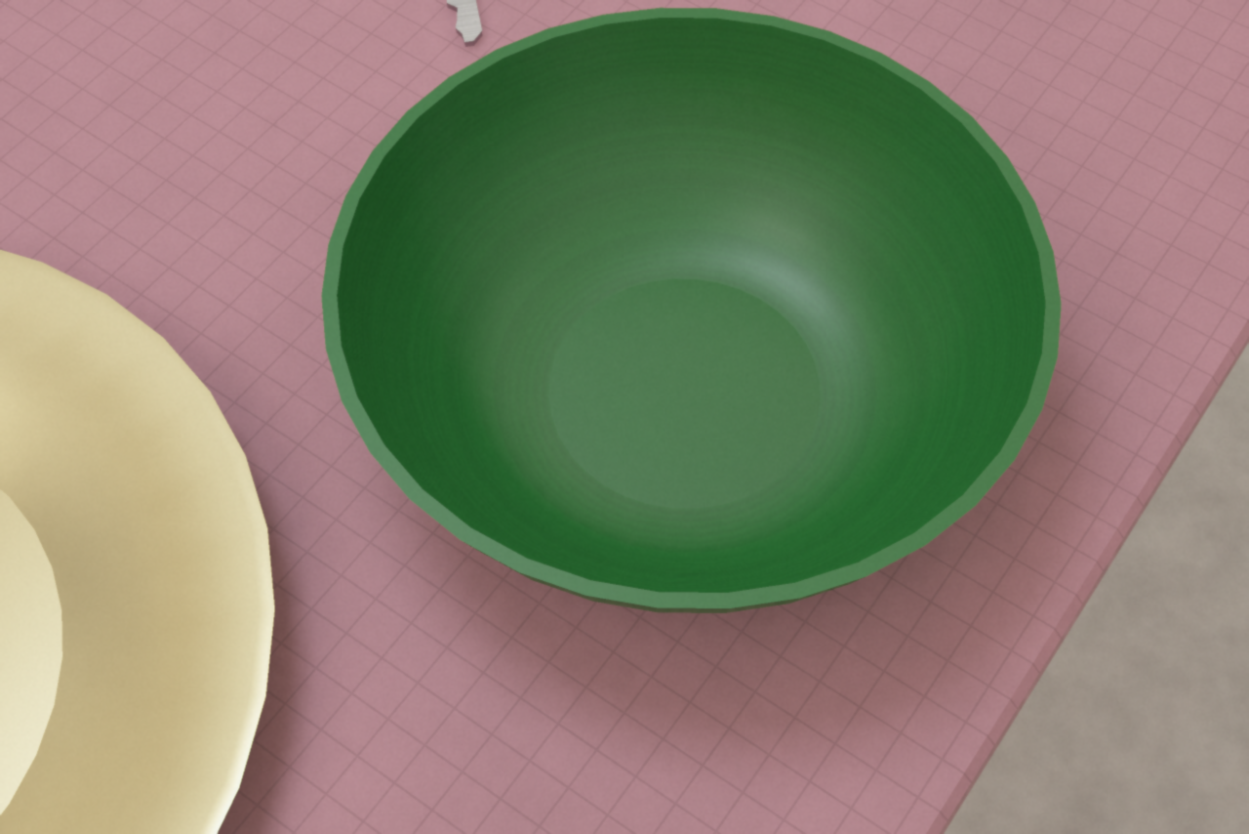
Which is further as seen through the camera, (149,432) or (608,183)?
(608,183)

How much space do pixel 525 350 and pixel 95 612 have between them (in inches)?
4.14

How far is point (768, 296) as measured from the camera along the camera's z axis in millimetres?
376

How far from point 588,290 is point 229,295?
0.270ft

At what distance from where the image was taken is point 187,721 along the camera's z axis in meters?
0.314

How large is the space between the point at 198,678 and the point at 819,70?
0.596ft

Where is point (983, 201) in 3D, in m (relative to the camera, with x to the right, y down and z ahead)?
(0.074, -0.045, 0.347)

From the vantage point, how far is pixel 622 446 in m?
0.356

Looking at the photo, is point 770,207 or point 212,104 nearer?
point 770,207

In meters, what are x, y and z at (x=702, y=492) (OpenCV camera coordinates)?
(0.016, 0.016, 0.350)

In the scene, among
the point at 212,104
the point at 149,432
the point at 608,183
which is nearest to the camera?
the point at 149,432

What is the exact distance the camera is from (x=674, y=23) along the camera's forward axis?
1.197 feet

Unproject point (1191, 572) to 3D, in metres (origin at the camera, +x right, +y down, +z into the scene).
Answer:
(0.456, 0.125, 1.345)

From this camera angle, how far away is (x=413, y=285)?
0.352 meters

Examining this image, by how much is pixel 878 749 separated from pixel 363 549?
0.369 ft

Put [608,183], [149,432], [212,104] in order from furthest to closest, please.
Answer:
[212,104]
[608,183]
[149,432]

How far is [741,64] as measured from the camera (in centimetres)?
36.9

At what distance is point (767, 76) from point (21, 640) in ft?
0.644

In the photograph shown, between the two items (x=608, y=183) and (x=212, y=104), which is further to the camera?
(x=212, y=104)

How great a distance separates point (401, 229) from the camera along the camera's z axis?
0.350 meters

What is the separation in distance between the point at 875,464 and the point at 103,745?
16.2 centimetres

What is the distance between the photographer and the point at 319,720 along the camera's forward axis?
1.078ft

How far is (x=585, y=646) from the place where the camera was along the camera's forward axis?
1.105ft
